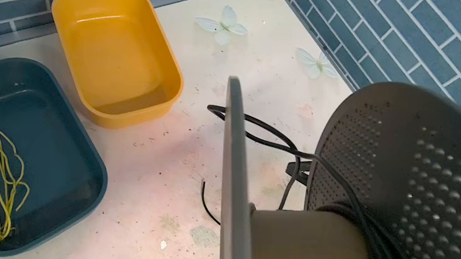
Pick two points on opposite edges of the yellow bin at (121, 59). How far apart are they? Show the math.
True span: about 17.1 cm
Edges: (69, 67), (165, 36)
Span in pixels = sqrt((165 - 69)^2 + (67 - 36)^2) = 101 px
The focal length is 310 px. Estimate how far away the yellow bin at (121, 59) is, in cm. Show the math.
Distance from the camera = focal length * true span / span in pixels = 310 * 17.1 / 101 = 52.5 cm
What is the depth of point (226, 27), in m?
0.70
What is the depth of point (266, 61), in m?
0.69
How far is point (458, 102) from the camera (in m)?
0.63
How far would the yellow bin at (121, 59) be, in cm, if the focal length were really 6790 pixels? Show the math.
Distance from the camera = focal length * true span / span in pixels = 6790 * 17.1 / 101 = 1149.6 cm
